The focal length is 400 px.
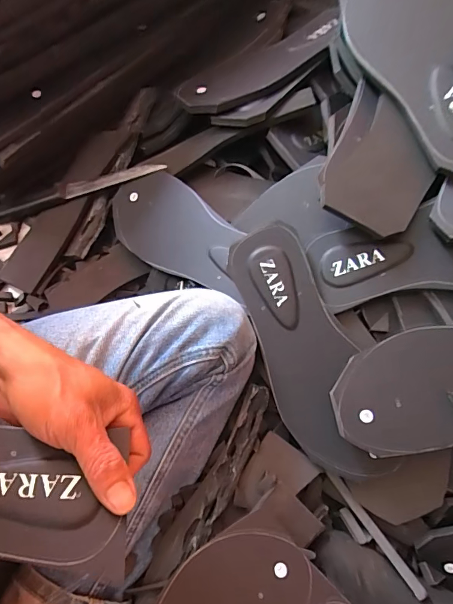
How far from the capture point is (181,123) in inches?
20.99

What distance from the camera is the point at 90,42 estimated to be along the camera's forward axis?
1.715 ft

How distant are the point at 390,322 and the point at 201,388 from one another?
0.625ft

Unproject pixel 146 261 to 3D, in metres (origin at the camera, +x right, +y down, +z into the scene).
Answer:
(-0.098, -0.045, 0.483)

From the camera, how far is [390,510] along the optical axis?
1.191ft

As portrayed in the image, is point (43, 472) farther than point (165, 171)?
No

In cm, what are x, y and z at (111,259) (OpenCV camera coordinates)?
(-14.7, -5.0, 50.5)

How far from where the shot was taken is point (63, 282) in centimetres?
48.7

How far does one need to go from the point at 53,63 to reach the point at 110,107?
0.078 meters

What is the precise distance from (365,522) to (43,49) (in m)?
0.622

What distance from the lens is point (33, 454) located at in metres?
0.220

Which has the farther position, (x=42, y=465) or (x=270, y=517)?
(x=270, y=517)

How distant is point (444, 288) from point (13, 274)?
49.1cm

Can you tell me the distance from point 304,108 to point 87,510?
45.5cm

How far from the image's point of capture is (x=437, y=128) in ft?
1.261

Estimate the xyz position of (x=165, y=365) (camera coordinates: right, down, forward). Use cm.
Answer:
(-5.4, 5.7, 33.8)

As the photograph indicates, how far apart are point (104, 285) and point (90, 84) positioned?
0.254m

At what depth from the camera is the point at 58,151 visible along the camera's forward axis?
562mm

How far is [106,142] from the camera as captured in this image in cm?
57.8

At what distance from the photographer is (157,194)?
1.636 ft

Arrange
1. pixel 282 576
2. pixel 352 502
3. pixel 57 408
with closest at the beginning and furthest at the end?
pixel 57 408, pixel 282 576, pixel 352 502

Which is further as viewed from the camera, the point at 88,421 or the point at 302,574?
the point at 302,574

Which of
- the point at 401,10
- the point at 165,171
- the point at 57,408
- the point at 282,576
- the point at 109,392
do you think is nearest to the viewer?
the point at 57,408
